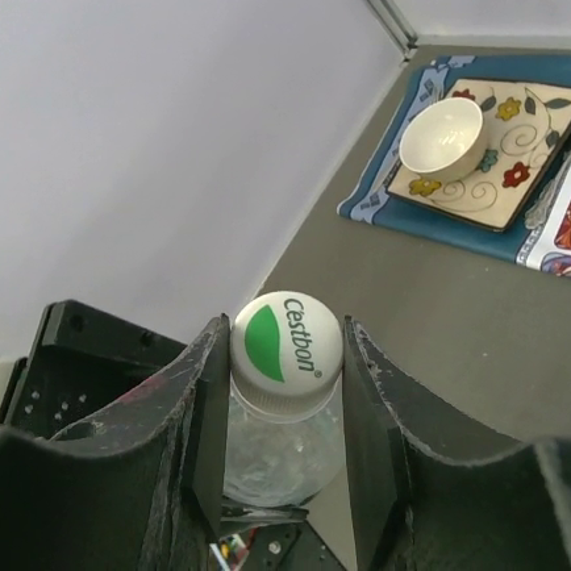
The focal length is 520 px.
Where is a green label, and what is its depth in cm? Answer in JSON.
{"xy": [261, 330], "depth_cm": 13.8}
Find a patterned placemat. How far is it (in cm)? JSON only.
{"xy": [565, 229], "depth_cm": 57.7}
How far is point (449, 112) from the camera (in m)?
0.696
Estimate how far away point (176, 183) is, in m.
0.807
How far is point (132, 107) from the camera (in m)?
0.732
